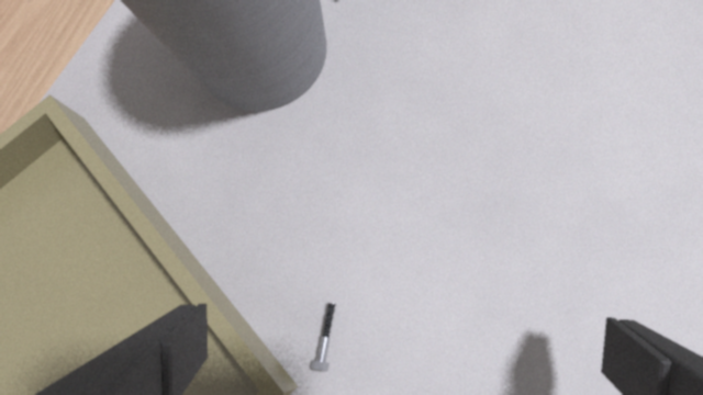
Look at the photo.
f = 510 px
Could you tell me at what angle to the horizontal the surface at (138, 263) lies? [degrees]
~0 deg
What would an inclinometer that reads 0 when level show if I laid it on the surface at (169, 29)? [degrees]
~87 deg
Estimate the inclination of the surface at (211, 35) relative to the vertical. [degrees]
~3 deg
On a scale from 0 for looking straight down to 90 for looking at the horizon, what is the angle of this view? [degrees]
~17 deg
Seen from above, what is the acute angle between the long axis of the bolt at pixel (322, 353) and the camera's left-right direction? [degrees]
~79 deg
